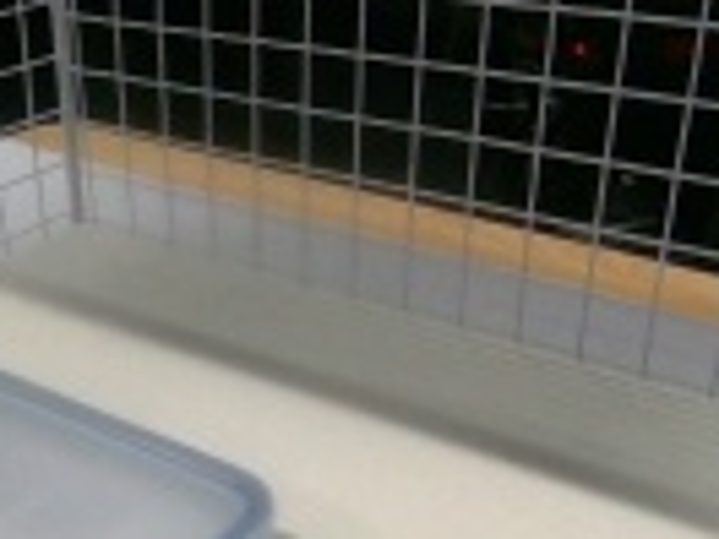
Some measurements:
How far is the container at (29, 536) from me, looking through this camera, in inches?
10.3 inches, roughly.

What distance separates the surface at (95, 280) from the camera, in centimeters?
Roughly 52.8 centimeters from the viewpoint.

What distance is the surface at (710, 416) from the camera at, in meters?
Somewhere near 0.430 meters.

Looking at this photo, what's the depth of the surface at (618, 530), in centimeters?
Roughly 36.5 centimeters from the viewpoint.

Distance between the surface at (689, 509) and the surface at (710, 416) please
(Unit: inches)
They're about 2.4 inches apart.

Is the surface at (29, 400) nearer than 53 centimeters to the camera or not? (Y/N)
Y

